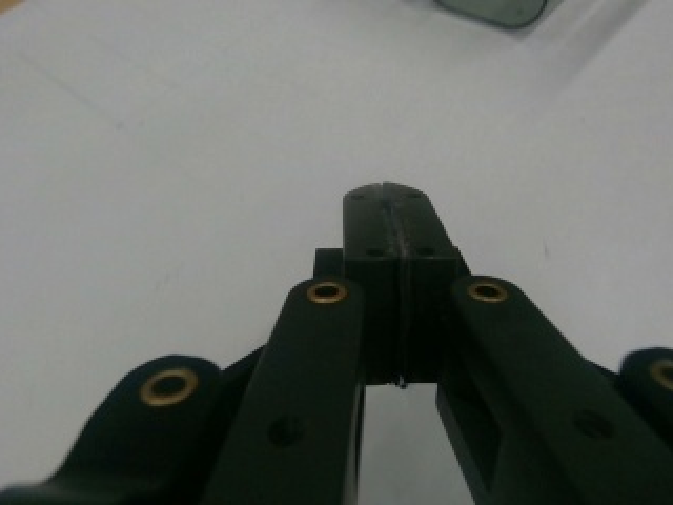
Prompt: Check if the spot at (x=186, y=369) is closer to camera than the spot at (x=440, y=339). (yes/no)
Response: yes

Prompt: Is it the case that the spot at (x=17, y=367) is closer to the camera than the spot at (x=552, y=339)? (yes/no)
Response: no

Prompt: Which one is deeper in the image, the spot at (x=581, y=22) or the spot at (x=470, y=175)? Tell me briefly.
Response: The spot at (x=581, y=22).

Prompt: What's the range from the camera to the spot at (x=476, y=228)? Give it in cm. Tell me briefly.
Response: Depth: 14.1 centimeters.

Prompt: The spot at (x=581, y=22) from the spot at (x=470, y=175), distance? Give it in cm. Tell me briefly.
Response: Roughly 9.8 centimeters.

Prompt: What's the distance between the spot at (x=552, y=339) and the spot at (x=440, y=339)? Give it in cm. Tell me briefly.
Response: roughly 2.4 centimeters

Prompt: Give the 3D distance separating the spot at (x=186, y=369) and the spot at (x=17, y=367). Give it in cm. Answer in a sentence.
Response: My estimate is 11.2 centimeters.

